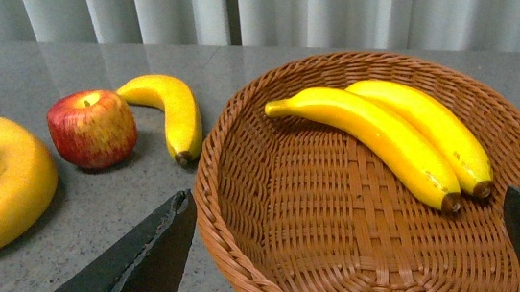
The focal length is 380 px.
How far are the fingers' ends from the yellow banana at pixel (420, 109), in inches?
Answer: Close to 11.0 in.
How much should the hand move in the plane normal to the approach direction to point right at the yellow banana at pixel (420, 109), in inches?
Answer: It's 3.9 in to the right and 4.3 in down in the gripper's frame.
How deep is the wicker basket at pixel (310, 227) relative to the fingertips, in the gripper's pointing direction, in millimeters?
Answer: 126 mm ahead.
